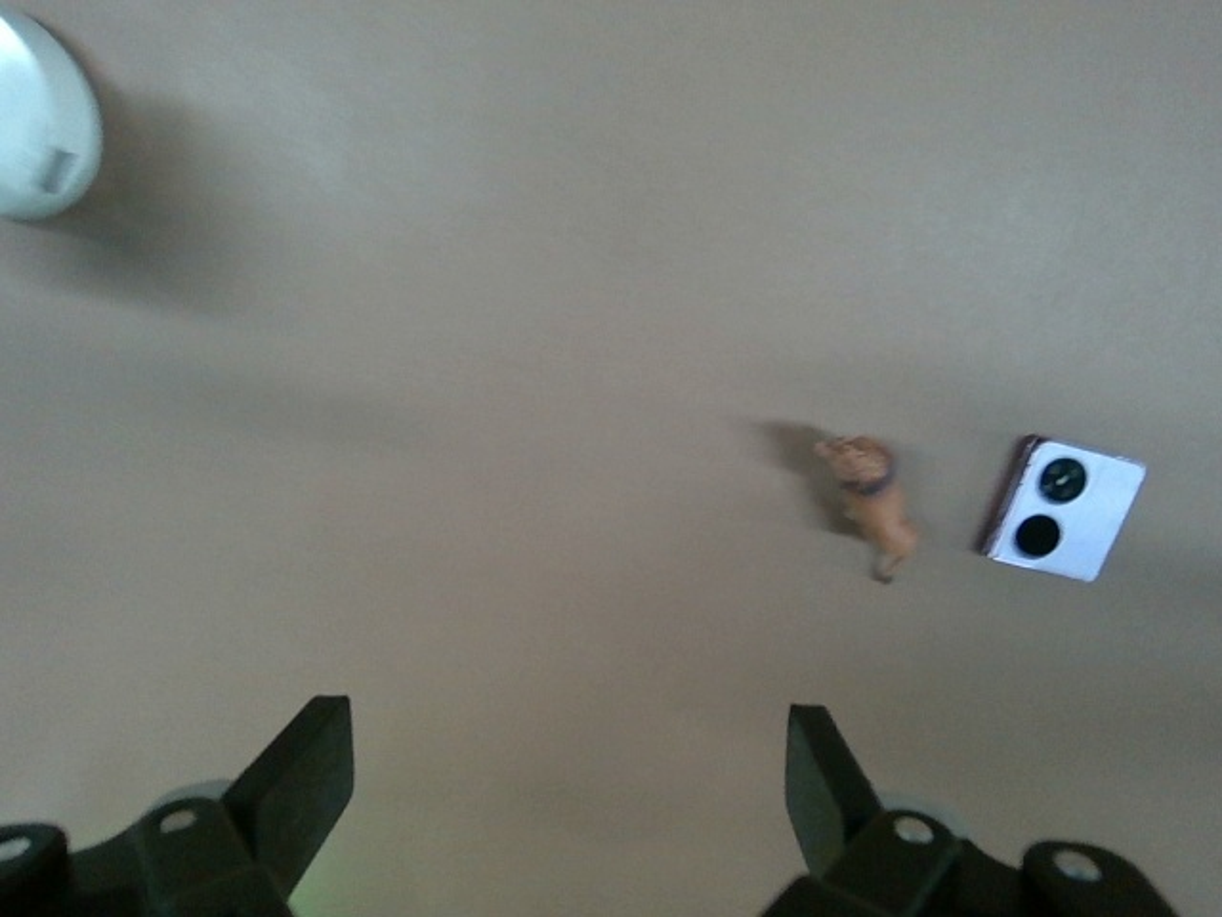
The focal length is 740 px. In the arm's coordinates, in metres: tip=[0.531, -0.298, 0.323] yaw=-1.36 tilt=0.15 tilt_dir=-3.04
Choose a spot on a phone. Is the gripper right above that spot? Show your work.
Phone: pixel (1066, 495)
Where the gripper would land: (609, 445)
Gap right in the picture ≈ 0.297 m
Gap up in the picture ≈ -0.035 m
Picture right, in the arm's axes = (cos(yaw), sin(yaw)) = (cos(-1.36), sin(-1.36)) = (0.209, -0.978)
Picture up, in the arm's axes = (-sin(yaw), cos(yaw)) = (0.978, 0.209)
Move = gap right · picture right + gap up · picture up = 0.297 · (0.209, -0.978) + (-0.035) · (0.978, 0.209) = (0.028, -0.298) m
Target = tip + move = (0.531, -0.298) + (0.028, -0.298) = (0.559, -0.596) m
Length of the move = √(0.028² + (-0.298)²) = 0.299 m
Lined up (within 0.02 m)? 0.299 ≥ 0.02, so no
